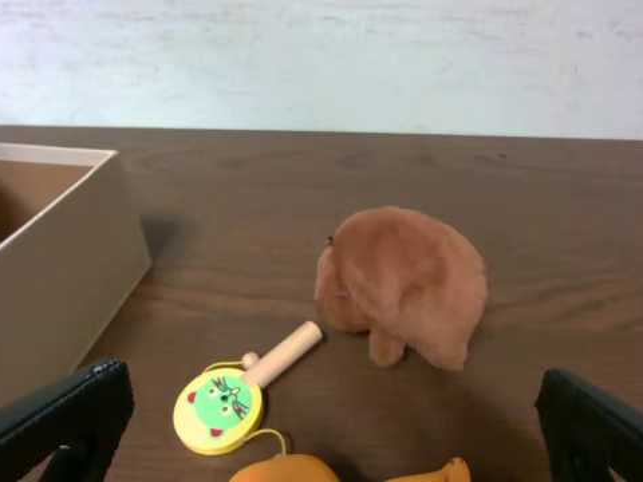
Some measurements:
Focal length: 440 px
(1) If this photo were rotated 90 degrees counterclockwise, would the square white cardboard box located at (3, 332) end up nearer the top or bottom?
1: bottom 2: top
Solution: 1
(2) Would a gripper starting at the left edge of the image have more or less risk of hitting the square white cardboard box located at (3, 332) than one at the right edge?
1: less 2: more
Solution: 2
